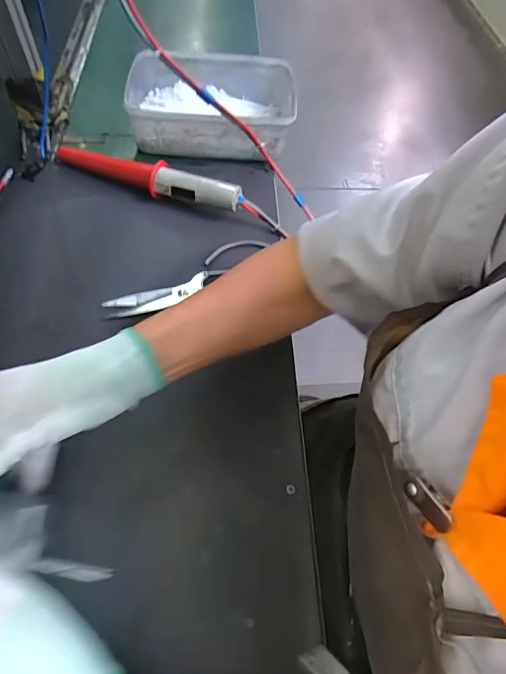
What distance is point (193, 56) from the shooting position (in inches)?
22.73

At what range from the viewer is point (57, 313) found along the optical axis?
41.5 centimetres

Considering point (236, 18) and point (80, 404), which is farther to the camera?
point (236, 18)

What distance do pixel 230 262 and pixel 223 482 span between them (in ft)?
0.791

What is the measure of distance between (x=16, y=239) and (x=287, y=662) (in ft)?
1.603

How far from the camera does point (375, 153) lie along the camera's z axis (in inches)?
79.23

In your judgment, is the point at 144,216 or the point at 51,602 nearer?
the point at 51,602

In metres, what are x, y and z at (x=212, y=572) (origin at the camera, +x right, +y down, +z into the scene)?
(-0.032, 0.182, 0.322)

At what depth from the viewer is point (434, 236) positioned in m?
0.244

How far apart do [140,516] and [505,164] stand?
1.118ft

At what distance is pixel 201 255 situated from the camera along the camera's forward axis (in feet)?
1.561

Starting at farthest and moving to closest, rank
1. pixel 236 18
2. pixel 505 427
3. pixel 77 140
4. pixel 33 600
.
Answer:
pixel 236 18 > pixel 77 140 > pixel 33 600 > pixel 505 427

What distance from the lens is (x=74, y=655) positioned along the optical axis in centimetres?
22.8

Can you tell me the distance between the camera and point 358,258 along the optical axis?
280 millimetres

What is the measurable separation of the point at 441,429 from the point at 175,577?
0.228 m

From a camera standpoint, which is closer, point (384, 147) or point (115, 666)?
point (115, 666)

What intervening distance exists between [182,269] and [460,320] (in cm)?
31.3

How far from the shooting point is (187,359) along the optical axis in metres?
0.311

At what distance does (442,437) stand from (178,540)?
22.2 cm

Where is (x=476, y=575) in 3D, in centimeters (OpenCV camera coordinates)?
(8.6, 9.2, 16.7)

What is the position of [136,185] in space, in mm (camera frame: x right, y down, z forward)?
(-150, -196, 512)

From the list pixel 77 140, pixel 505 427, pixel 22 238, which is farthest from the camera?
pixel 77 140

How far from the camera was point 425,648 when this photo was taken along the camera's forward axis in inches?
7.11
